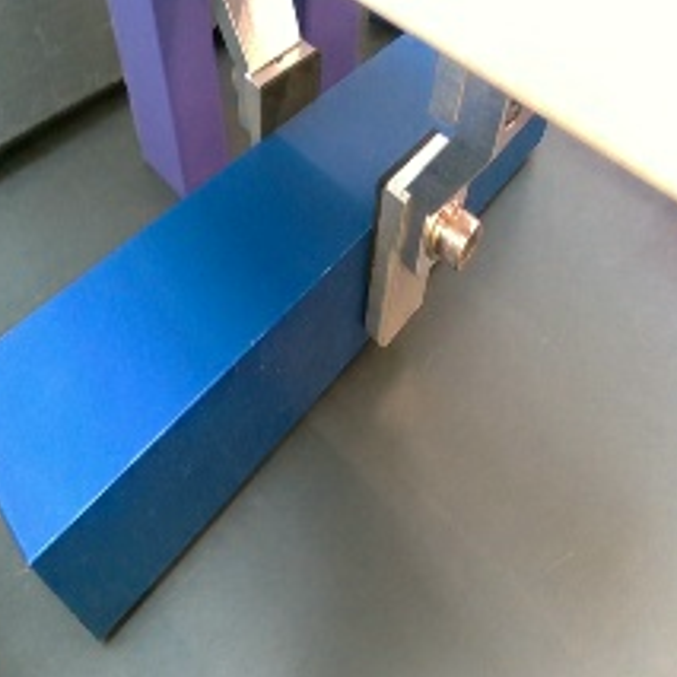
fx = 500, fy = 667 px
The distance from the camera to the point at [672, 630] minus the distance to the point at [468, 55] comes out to 45 millimetres.
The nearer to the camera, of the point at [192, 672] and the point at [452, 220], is the point at [192, 672].
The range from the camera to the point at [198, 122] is 172 millimetres.
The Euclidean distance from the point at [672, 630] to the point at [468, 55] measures 107 millimetres.
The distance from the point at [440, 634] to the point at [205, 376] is 69 millimetres.
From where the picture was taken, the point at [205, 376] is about 109 millimetres away.
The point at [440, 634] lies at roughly 113 millimetres from the camera.
